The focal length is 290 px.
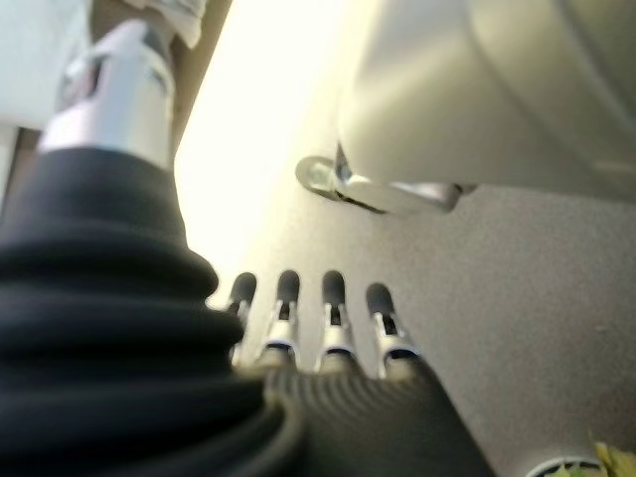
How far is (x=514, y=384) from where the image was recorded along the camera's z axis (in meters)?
0.555

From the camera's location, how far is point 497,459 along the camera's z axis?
583mm

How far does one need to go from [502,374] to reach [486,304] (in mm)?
145

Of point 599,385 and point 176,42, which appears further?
point 599,385

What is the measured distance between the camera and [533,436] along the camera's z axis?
22.06 inches

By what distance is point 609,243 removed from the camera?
461 mm

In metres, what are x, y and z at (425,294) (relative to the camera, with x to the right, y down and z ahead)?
(0.246, 0.102, 0.552)

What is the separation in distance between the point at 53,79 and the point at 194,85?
19.3cm

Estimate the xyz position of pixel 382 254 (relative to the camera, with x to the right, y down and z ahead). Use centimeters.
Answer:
(16.4, 2.8, 55.1)

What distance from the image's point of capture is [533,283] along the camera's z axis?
1.672 ft

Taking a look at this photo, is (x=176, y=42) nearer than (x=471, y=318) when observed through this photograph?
Yes

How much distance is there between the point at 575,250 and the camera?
0.477 meters

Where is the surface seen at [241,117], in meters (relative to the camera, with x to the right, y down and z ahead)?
(-0.098, -0.230, 0.557)

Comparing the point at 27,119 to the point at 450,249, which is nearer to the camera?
the point at 27,119

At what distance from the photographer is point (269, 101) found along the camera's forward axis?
21.51 inches

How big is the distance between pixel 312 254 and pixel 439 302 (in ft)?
0.824

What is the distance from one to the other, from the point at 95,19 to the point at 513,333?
0.759 m

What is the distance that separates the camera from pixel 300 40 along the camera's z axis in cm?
51.9

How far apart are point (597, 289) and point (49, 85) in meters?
0.796

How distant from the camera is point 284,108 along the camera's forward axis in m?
0.544

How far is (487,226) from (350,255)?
233 millimetres
